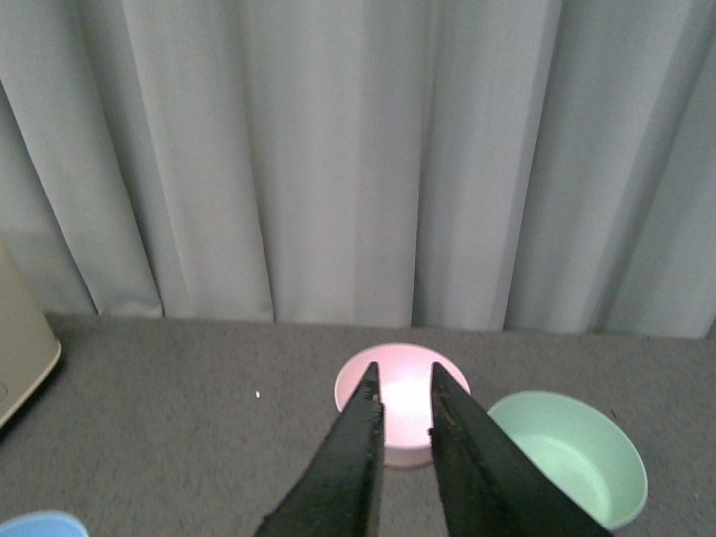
Say the depth of the spot at column 245, row 150. Measure in cm. Leave out the unit.
43.2
How much distance lies between the spot at column 696, row 231 and the spot at column 48, row 177, point to point, in cm? Leave out the unit.
68.1
Distance of the spot at column 210, row 418 from the lens, in cm? Leave out the unit.
42.5
Please estimate how far the spot at column 245, row 150 lies from the spot at column 56, row 85. Measure in cm. Leave out the unit.
17.1
From where this photo was taken, how far away is the spot at column 56, row 85, in cm? Leave out the unit.
39.3
